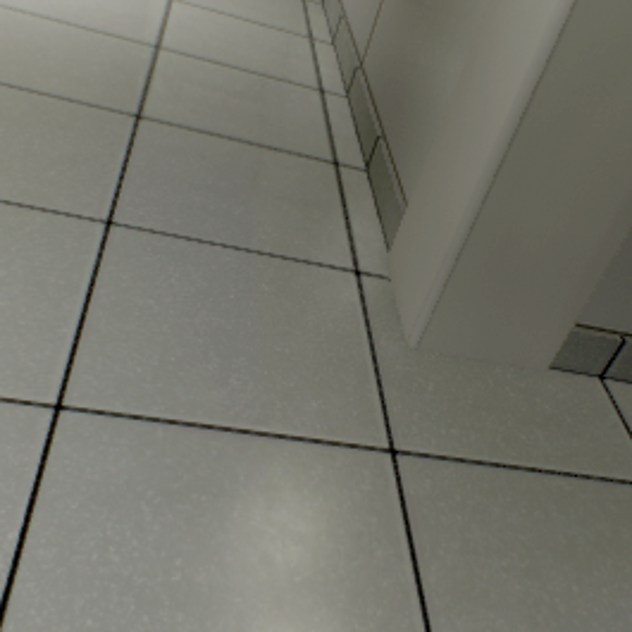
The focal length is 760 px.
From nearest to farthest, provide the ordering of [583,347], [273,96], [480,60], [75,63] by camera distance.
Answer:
1. [480,60]
2. [583,347]
3. [75,63]
4. [273,96]

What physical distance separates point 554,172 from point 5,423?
0.90 metres

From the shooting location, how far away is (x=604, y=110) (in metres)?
1.16

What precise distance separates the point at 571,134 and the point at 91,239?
86cm

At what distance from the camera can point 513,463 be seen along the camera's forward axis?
125 cm

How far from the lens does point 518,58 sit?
1170 millimetres

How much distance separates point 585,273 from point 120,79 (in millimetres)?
1313

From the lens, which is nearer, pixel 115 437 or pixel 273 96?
pixel 115 437

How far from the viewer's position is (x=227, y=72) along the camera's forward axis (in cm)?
228

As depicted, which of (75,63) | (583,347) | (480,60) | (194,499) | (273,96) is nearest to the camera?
(194,499)

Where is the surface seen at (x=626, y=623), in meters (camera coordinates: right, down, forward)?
(0.44, 0.43, 1.05)

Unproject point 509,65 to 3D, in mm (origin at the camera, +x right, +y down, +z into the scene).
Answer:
(312, -400, 1200)

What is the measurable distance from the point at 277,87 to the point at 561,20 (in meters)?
1.34

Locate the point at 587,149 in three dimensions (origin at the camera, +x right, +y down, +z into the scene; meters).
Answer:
(0.44, -0.27, 1.20)

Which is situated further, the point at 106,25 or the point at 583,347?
the point at 106,25

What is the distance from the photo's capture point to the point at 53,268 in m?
1.33

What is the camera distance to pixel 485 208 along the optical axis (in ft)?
4.12

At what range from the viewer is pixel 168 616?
2.92 ft

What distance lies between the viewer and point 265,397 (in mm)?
1222

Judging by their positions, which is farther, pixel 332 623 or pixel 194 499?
pixel 194 499

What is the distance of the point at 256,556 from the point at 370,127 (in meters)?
1.35

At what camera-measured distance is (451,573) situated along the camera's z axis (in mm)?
1043

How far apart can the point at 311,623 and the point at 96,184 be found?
102cm
